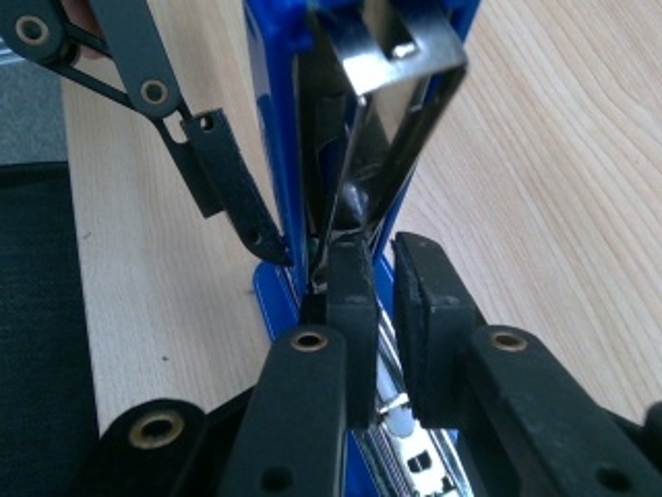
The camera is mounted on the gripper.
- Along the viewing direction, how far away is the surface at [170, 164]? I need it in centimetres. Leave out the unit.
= 19.3
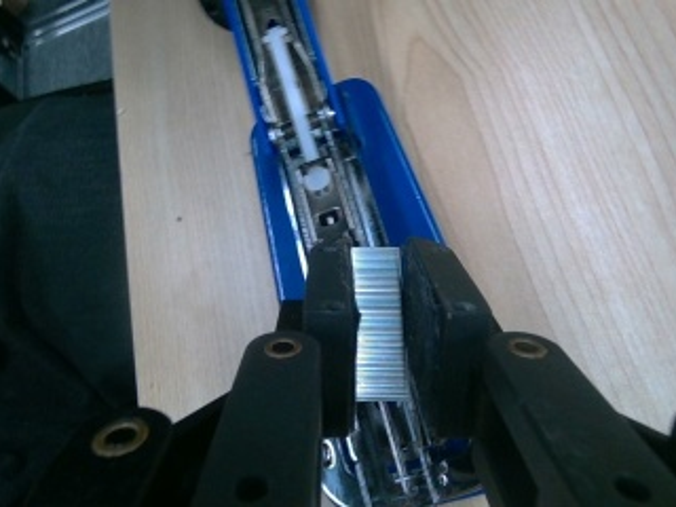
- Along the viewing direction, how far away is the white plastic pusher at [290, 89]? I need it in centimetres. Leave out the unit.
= 13.6
